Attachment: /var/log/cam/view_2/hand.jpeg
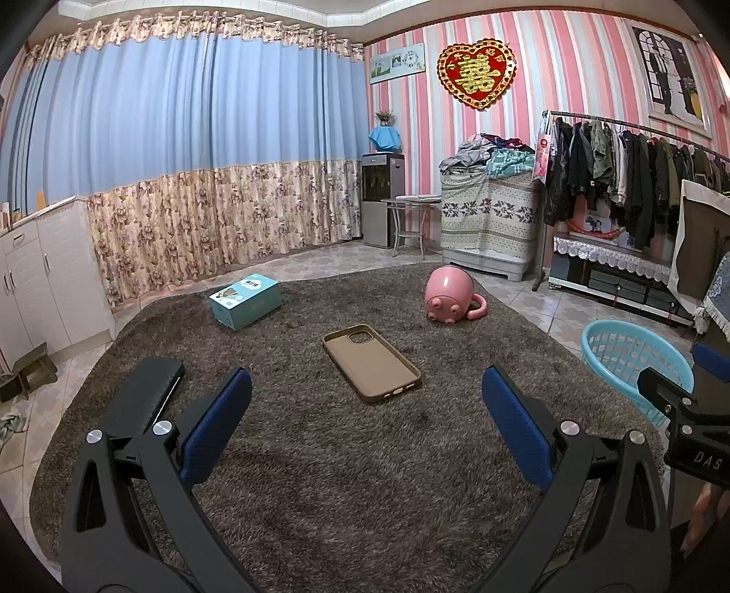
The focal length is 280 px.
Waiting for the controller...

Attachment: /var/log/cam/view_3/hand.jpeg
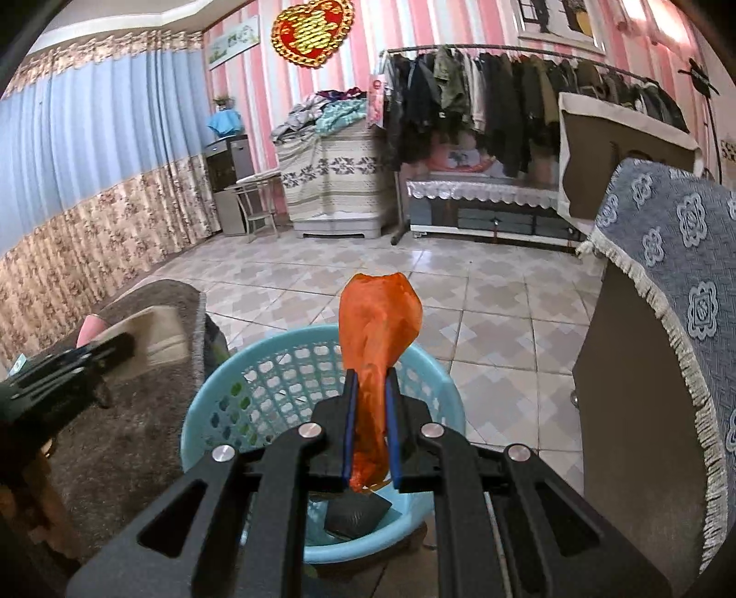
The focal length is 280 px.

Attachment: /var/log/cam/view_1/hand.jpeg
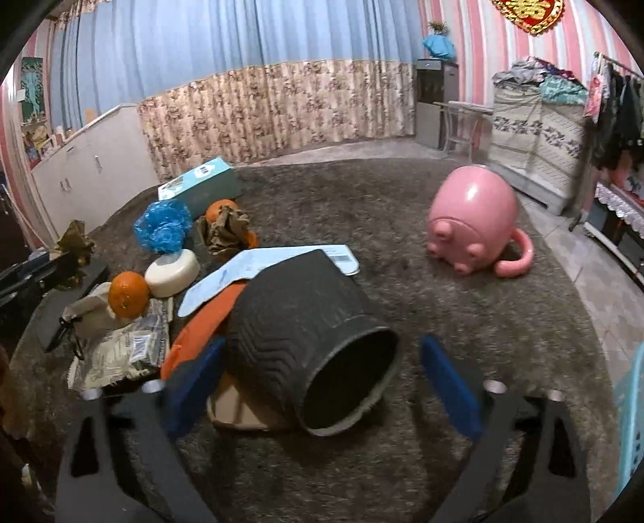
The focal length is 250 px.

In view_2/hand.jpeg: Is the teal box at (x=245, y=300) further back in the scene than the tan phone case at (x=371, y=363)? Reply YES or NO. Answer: YES
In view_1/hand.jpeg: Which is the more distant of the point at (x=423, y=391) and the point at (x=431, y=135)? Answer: The point at (x=431, y=135)
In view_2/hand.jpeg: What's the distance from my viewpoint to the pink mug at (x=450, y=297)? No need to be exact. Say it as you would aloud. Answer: Four hundred ten millimetres
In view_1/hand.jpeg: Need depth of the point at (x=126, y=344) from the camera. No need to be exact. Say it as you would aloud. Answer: One hundred forty-three millimetres
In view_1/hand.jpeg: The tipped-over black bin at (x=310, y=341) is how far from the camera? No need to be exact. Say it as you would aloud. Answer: Eighty-one millimetres
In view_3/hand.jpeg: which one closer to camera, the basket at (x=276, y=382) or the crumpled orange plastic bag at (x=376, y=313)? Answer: The crumpled orange plastic bag
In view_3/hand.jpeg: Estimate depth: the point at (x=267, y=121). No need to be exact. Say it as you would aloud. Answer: Two thousand one hundred eighty-six millimetres
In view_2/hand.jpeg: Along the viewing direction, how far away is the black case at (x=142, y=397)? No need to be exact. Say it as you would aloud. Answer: Two hundred forty-four millimetres
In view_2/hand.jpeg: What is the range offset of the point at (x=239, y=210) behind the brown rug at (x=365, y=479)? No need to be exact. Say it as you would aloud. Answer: Two thousand one hundred eighteen millimetres
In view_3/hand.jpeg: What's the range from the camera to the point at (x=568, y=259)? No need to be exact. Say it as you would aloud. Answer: One thousand four hundred sixty-four millimetres
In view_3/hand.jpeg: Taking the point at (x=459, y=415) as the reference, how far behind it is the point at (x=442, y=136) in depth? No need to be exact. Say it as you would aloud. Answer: One thousand three hundred forty-nine millimetres
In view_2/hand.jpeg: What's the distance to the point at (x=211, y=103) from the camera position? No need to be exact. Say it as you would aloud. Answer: One thousand seven hundred sixty-six millimetres
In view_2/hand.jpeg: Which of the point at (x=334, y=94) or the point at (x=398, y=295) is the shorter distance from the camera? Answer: The point at (x=398, y=295)
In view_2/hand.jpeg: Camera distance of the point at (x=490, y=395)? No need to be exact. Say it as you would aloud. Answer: Ninety-six millimetres
